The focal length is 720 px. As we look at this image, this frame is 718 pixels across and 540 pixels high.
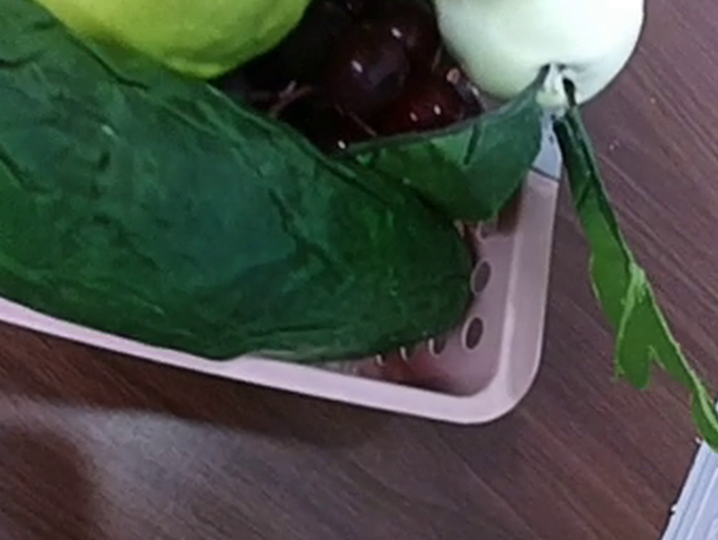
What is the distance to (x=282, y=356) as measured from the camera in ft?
0.450

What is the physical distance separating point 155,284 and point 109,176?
0.75 inches

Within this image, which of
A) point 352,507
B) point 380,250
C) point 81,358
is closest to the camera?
point 380,250

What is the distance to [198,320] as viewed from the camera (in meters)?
0.112

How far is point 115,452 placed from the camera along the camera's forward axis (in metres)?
0.200

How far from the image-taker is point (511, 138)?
148 mm

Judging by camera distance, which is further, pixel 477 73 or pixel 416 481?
pixel 416 481

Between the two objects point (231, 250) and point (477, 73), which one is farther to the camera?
point (477, 73)

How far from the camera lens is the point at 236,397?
0.717ft

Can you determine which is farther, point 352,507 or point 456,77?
point 352,507

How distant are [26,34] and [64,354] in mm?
141

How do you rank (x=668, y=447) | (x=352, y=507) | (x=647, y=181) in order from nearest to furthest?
(x=352, y=507), (x=668, y=447), (x=647, y=181)

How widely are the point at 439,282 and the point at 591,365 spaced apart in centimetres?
14.0

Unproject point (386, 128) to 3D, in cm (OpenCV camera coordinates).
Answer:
(0.6, -3.3, 16.3)

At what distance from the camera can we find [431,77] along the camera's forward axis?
0.164 m

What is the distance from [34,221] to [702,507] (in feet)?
1.000

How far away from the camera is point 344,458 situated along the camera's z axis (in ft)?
0.747

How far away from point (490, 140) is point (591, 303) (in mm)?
155

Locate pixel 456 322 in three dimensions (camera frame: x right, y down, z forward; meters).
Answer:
(0.025, 0.014, 0.183)

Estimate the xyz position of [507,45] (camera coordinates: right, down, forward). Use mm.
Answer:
(31, -49, 148)

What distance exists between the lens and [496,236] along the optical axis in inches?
7.03

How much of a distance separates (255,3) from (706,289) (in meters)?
0.274

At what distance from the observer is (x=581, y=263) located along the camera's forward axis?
28.2cm
